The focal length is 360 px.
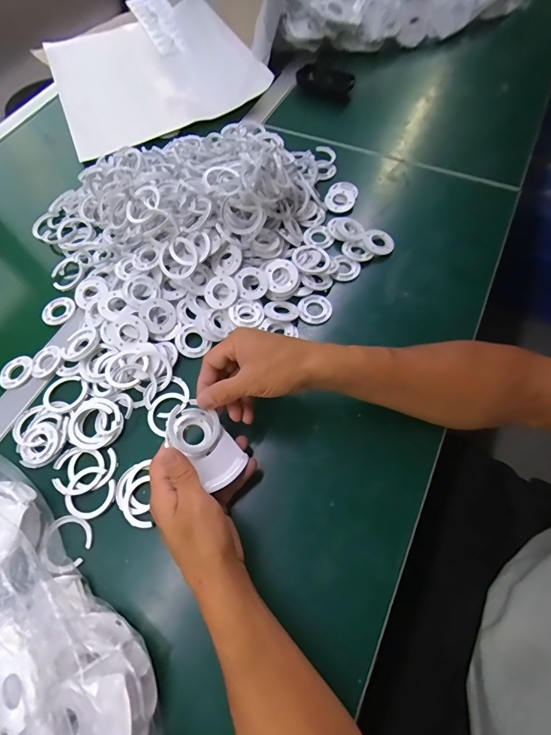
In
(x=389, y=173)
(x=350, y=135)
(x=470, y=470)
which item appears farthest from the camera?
(x=350, y=135)

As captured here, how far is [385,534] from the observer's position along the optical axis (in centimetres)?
35.7

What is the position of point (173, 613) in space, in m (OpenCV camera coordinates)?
(-0.097, 0.233, 0.346)

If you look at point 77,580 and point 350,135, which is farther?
point 350,135

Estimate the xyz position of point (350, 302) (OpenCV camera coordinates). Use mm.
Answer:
(98, -85, 478)

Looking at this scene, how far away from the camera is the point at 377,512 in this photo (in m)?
0.37

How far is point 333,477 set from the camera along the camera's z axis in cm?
38.6

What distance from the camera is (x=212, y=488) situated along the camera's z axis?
1.134 feet

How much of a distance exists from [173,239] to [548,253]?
1.26 meters

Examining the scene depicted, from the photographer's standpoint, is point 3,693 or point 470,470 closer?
point 3,693

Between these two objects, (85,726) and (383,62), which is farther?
(383,62)

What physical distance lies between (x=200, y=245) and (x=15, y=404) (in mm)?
296

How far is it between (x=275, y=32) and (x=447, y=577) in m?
0.97

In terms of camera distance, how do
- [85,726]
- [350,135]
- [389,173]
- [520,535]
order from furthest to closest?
[350,135] > [389,173] > [520,535] > [85,726]

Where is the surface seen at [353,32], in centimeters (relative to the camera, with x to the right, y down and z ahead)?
(15.5, -66.5, 72.4)

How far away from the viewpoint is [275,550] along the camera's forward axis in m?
0.35

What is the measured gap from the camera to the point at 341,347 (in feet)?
1.13

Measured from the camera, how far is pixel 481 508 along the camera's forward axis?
478mm

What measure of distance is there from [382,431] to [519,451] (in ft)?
1.05

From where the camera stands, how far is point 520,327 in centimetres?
114.9

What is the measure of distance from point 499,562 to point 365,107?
35.00 inches

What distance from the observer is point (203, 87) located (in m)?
0.76

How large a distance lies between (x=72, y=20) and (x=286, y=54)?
1650 millimetres
